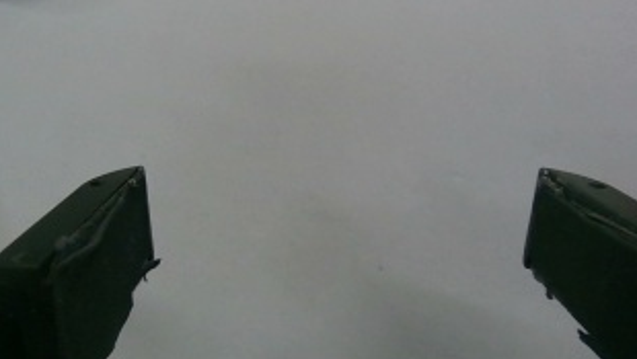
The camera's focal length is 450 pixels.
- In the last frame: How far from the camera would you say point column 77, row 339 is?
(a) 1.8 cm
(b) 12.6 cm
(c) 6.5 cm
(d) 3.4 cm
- c
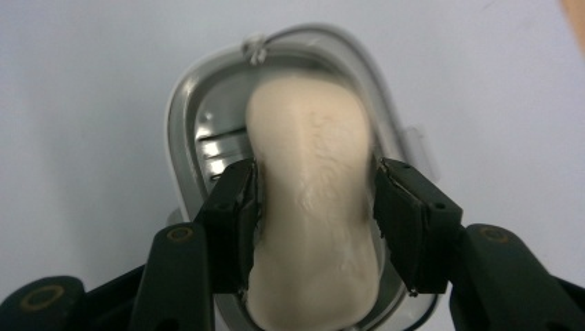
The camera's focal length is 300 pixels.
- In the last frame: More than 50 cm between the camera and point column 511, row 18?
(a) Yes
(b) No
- b
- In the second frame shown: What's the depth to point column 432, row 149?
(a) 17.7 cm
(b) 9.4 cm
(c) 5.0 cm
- a
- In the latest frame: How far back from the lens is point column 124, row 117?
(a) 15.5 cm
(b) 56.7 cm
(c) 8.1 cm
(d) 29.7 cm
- a
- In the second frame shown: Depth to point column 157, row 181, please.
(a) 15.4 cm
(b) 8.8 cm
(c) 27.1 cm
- a
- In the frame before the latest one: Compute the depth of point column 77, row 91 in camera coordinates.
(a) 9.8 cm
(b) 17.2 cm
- b
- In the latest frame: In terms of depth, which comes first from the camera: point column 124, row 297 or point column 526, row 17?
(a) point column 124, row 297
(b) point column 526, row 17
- a
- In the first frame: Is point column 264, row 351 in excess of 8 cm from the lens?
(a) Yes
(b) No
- a
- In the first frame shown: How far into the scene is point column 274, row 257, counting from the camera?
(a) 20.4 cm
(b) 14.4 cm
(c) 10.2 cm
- b
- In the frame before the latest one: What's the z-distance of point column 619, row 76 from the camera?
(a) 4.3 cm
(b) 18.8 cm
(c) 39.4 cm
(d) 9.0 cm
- b
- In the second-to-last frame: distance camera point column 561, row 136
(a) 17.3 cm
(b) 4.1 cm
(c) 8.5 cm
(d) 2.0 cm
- a
